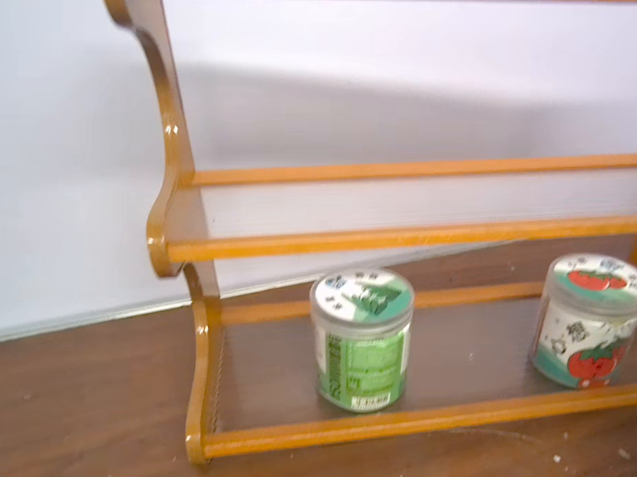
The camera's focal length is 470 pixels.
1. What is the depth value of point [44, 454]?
~382 mm
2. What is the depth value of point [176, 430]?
~393 mm
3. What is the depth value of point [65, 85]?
~496 mm
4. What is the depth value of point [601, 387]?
~372 mm
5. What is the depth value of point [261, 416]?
~389 mm
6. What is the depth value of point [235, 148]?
~552 mm
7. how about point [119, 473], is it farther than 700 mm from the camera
no
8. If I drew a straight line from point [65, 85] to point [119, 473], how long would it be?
~335 mm
